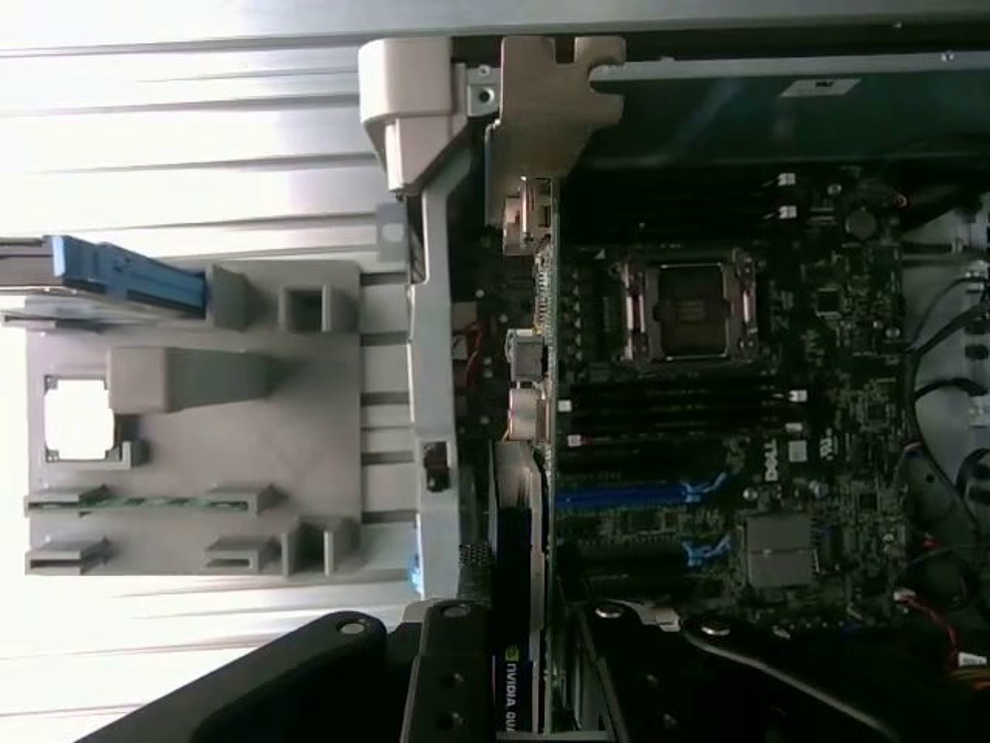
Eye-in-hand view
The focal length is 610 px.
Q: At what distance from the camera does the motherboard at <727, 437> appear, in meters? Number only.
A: 0.393
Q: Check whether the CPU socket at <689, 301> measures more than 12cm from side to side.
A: no
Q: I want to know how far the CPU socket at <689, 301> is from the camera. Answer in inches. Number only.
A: 15.3
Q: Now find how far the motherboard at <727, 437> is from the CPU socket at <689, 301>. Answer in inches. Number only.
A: 3.6
